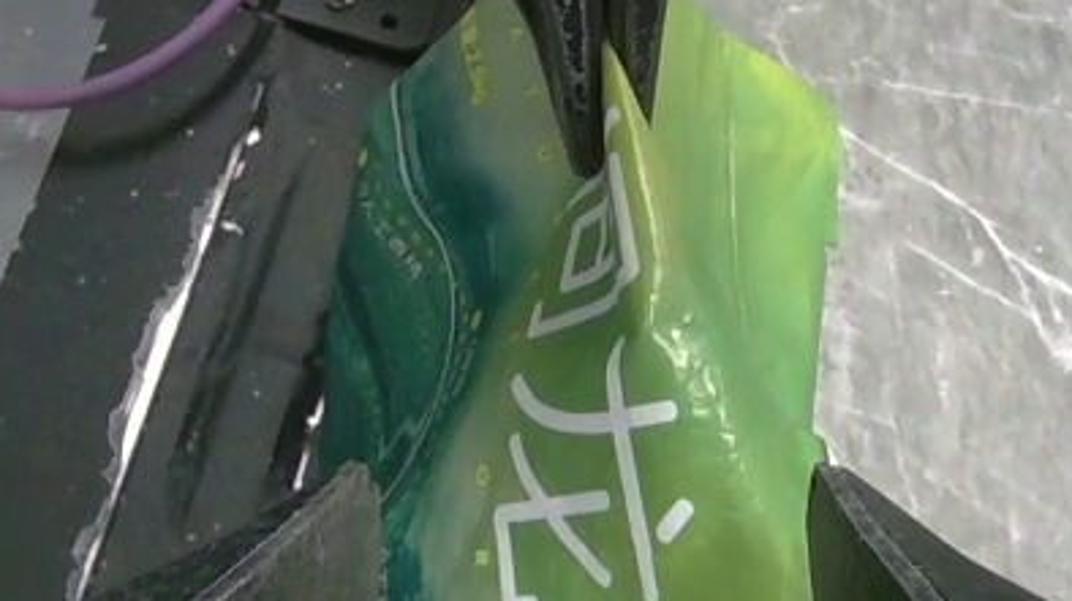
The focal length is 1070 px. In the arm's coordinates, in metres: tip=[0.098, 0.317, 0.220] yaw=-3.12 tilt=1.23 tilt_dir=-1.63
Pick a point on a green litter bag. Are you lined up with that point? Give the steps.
Green litter bag: at (572, 363)
Spot straight below the gripper: (562, 530)
Offset right in the picture ≈ 0.001 m
Offset up in the picture ≈ 0.027 m
Picture right, in the arm's axes = (cos(yaw), sin(yaw)) = (cos(-3.12), sin(-3.12)) = (-1.000, -0.022)
Picture up, in the arm's axes = (-sin(yaw), cos(yaw)) = (0.022, -1.000)
Move = offset right × picture right + offset up × picture up = 0.001 × (-1.000, -0.022) + 0.027 × (0.022, -1.000) = (0.000, -0.027) m
Goal = tip + move = (0.098, 0.317) + (0.000, -0.027) = (0.098, 0.290) m
Length of the move = √(0.000² + (-0.027)²) = 0.027 m
Lined up (within 0.02 m)? 0.027 ≥ 0.02, so no
